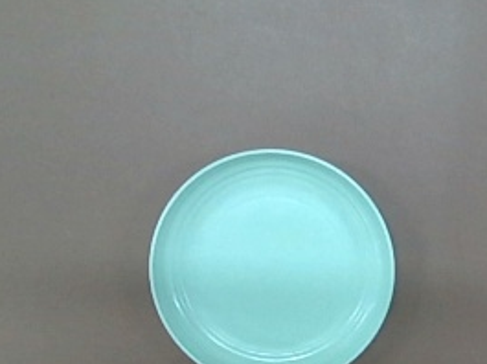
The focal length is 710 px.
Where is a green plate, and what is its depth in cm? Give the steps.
Position in the image: (272, 250)
Endpoints: (186, 182), (358, 354)
Apparent size = √((358 − 186)² + (354 − 182)²) = 243 px
Actual size ≈ 19.7 cm
Distance = focal length × actual size ÷ apparent size = 710 × 19.7 ÷ 243 = 57.6 cm
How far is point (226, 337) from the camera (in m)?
0.607
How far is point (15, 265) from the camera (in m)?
0.598
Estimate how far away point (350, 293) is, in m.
0.599
